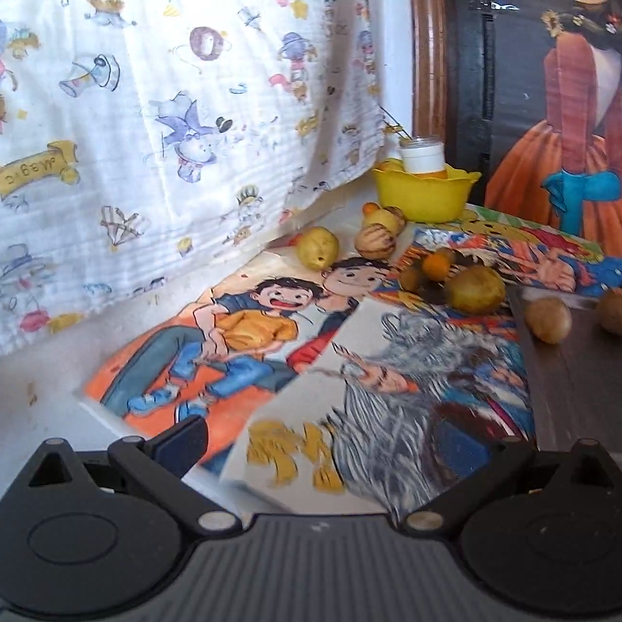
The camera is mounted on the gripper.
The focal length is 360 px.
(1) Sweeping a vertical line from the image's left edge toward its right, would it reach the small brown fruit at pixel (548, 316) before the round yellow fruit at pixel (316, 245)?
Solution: No.
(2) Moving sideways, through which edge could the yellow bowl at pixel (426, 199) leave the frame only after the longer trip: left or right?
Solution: Left.
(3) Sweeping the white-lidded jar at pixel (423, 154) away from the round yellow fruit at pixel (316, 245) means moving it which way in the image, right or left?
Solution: Right.
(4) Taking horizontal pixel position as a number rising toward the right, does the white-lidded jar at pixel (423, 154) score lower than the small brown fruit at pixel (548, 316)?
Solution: Yes.
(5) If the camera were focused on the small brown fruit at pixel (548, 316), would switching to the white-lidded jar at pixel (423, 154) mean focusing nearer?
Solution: No.
